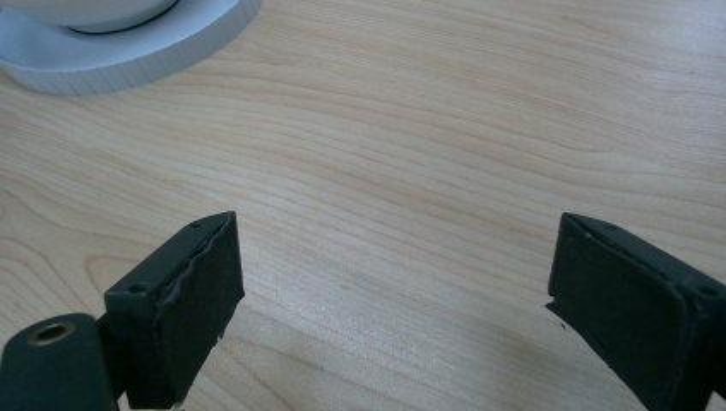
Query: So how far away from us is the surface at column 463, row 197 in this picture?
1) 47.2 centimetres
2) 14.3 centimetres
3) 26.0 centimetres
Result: 2
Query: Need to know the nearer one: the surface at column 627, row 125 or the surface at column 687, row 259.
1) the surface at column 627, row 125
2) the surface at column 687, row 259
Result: 2
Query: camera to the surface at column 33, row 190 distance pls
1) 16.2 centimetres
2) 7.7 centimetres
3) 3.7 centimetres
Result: 1
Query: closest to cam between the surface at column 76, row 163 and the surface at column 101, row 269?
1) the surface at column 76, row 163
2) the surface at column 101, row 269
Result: 2
